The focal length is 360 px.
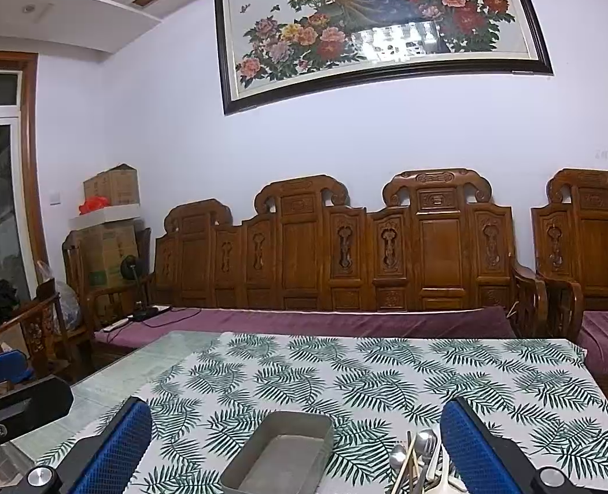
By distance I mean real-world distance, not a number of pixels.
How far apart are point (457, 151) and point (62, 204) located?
251.1 cm

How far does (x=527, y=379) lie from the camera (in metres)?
0.643

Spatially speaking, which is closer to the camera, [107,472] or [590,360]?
[107,472]

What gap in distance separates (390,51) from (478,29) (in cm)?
48.6

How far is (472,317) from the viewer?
136.2cm

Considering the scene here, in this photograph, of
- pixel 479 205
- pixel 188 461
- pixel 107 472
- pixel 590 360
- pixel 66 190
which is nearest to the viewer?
pixel 107 472

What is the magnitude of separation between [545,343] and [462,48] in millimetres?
1424

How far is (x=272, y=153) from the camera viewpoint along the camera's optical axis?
1.931 metres

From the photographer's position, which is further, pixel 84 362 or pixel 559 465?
pixel 84 362

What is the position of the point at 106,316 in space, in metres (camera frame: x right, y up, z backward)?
(-1.178, -0.376, -1.866)

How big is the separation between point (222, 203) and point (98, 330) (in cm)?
105.3

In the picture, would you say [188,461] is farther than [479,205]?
No

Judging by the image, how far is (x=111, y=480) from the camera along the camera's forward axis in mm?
75

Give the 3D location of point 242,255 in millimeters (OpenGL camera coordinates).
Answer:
(-345, -47, -1975)

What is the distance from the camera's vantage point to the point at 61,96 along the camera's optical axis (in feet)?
6.774

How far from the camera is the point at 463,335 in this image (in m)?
1.212

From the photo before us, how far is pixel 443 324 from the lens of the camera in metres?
1.335

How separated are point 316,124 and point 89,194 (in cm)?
168.7

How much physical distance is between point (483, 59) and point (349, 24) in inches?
27.96

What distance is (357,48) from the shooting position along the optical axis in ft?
5.441

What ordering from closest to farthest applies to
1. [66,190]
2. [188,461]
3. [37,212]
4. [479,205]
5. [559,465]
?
[559,465], [188,461], [479,205], [37,212], [66,190]

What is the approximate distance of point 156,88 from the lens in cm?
220.9

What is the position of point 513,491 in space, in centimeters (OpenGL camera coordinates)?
(5.4, -5.8, -6.1)
